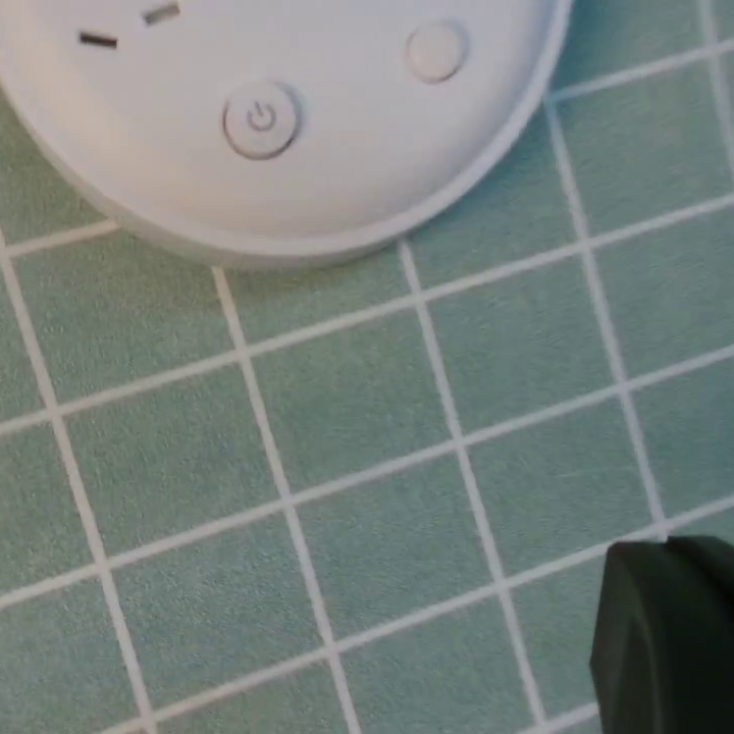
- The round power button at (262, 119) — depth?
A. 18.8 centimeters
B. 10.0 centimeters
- A
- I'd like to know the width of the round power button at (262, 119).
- 1.5 centimeters
